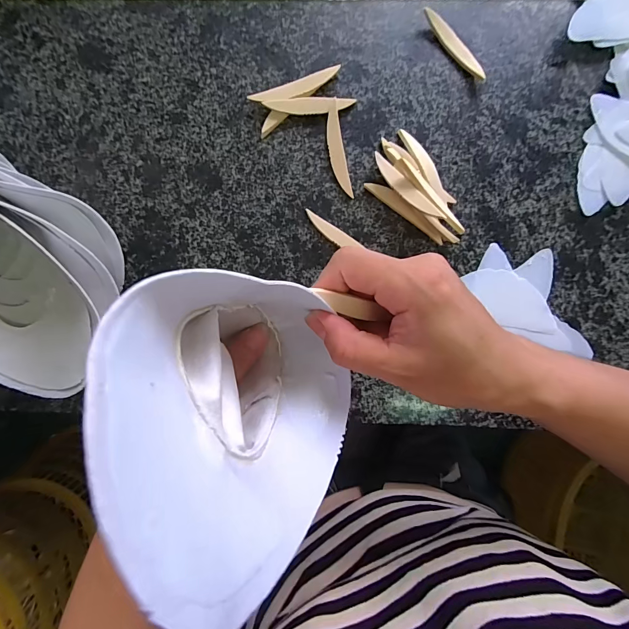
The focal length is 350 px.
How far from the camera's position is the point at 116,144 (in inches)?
12.38

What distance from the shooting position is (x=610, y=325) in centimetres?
32.4

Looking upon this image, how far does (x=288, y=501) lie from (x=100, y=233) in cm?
23.6

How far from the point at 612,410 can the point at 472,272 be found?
0.156 metres

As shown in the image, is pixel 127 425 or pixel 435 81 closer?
pixel 127 425

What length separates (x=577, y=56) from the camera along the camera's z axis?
330 millimetres

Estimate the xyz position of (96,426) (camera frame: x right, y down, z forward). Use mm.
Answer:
(-51, 26, 78)

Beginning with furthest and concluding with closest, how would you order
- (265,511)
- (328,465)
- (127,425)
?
(328,465) > (265,511) > (127,425)

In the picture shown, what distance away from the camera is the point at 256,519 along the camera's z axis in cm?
13.7

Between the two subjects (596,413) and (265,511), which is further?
(596,413)

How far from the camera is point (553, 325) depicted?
32.0cm

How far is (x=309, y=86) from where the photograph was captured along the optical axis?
1.033 ft

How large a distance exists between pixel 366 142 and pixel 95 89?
0.830 ft

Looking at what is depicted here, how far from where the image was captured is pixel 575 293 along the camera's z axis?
32.4 centimetres

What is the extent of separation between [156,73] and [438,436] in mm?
477

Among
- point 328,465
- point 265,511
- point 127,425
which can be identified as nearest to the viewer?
point 127,425

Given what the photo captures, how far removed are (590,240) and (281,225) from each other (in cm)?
27.5

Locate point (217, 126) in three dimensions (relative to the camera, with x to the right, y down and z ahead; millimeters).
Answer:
(-91, -172, 319)

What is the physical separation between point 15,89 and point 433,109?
384mm

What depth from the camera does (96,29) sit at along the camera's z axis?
12.42 inches

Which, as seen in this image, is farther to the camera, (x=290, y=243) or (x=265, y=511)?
(x=290, y=243)

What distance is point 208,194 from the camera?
317 mm

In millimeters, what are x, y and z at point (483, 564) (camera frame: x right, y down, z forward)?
(110, 166, 235)
